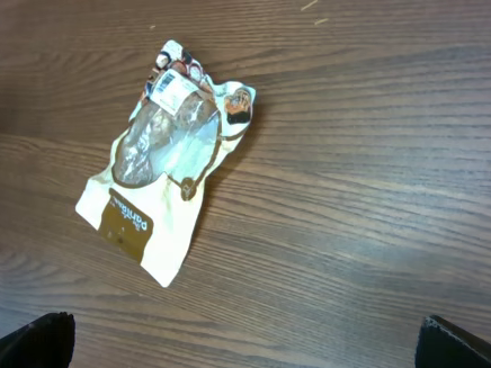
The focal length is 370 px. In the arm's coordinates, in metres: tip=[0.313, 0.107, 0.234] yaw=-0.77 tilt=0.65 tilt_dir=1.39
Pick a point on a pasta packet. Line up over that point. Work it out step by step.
Pasta packet: pixel (141, 198)
Spot straight below the gripper: (352, 268)
Offset right in the picture ≈ -0.216 m
Offset up in the picture ≈ 0.068 m
Picture right, in the arm's axes = (cos(yaw), sin(yaw)) = (cos(-0.77), sin(-0.77)) = (0.718, -0.696)
Picture up, in the arm's axes = (-sin(yaw), cos(yaw)) = (0.696, 0.718)
Move = offset right × picture right + offset up × picture up = -0.216 × (0.718, -0.696) + 0.068 × (0.696, 0.718) = (-0.108, 0.199) m
Target = tip + move = (0.313, 0.107) + (-0.108, 0.199) = (0.205, 0.306) m
Length of the move = √((-0.108)² + 0.199²) = 0.226 m
Already lined up (within 0.02 m)? 0.226 ≥ 0.02, so no
